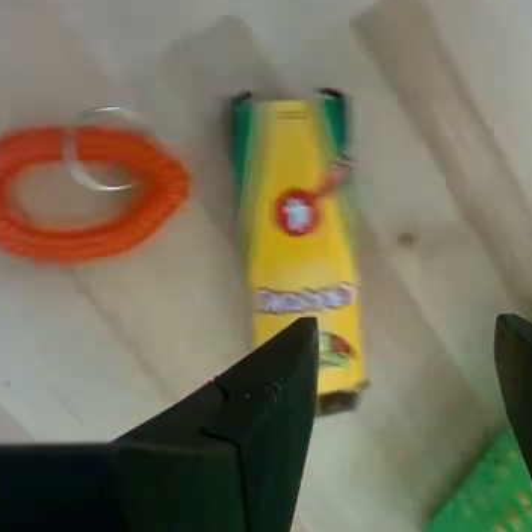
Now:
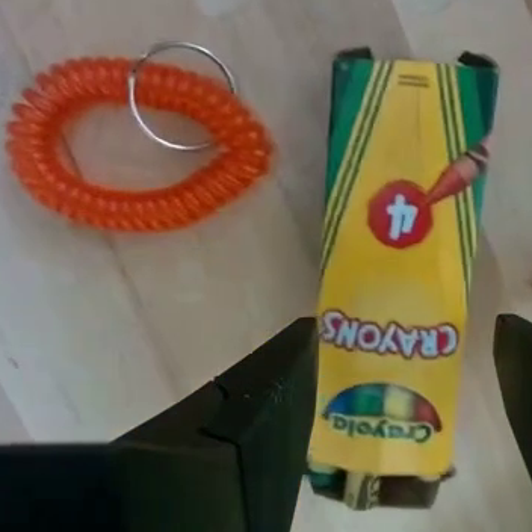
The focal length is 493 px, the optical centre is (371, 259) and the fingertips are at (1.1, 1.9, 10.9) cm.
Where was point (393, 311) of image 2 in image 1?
[304, 281]
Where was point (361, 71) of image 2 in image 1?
[250, 112]
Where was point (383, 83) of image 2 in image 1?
[267, 119]
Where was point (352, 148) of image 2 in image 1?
[252, 170]
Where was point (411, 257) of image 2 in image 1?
[310, 241]
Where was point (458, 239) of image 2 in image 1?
[342, 223]
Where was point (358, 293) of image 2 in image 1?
[277, 274]
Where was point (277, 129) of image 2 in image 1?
[187, 159]
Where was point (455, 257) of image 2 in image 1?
[342, 236]
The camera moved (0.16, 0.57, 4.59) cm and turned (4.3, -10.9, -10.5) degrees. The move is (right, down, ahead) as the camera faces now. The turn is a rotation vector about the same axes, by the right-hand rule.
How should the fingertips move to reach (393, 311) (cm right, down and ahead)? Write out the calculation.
In image 1: (304, 281)
Lens distortion: small
Without the rotation = (304, 281) rotated by (-4.3, 10.9, 10.5) degrees = (391, 314)
Parallax in y = 314 − 311 = 3 px, too small to triangulate
Depth by eye ≈ 11.1 cm
Right of the camera = (x − centre x) × depth ÷ focal length = (393 − 371) × 11.1 ÷ 493 = 0.5 cm
Down from the camera = (y − centre y) × depth ÷ focal length = (311 − 259) × 11.1 ÷ 493 = 1.2 cm
From the fingertips = (right, down, depth) − fingertips = (0.5, 1.2, 11.1) − (1.1, 1.9, 10.9) = (-0.6, -0.7, 0.2) cm
Is that point where the fingertips would close? yes
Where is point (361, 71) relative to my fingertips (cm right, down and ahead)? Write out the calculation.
In image 1: (250, 112)
Lens distortion: small
Without the rotation = (250, 112) rotated by (-4.3, 10.9, 10.5) degrees = (371, 144)
Parallax in y = 144 − 71 = 73 px
Pixels from centre = 144 − 259 = -115 px
Depth = (focal length × move down − pixels from centre × move ahead) ÷ parallax = (493 × 0.57 − (-115) × 4.59) ÷ 73 = (281.01 − (-527.85)) ÷ 73 = 808.86 ÷ 73 = 11.1 cm
Right of the camera = (x − centre x) × depth ÷ focal length = (361 − 371) × 11.1 ÷ 493 = -0.2 cm
Down from the camera = (y − centre y) × depth ÷ focal length = (71 − 259) × 11.1 ÷ 493 = -4.2 cm
From the fingertips = (right, down, depth) − fingertips = (-0.2, -4.2, 11.1) − (1.1, 1.9, 10.9) = (-1.3, -6.1, 0.2) cm
Is that point where the fingertips would close? no
